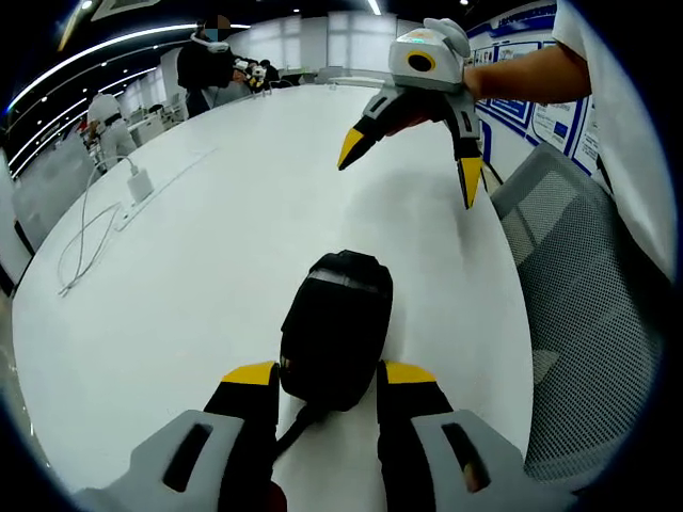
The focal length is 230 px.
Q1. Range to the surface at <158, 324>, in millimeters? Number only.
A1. 157

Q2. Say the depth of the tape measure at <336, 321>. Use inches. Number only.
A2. 3.3

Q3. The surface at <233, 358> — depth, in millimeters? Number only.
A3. 148

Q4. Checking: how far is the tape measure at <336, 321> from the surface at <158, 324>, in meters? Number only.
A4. 0.186

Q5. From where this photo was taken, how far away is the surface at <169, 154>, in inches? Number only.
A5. 17.7

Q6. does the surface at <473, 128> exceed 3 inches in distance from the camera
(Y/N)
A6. Y.

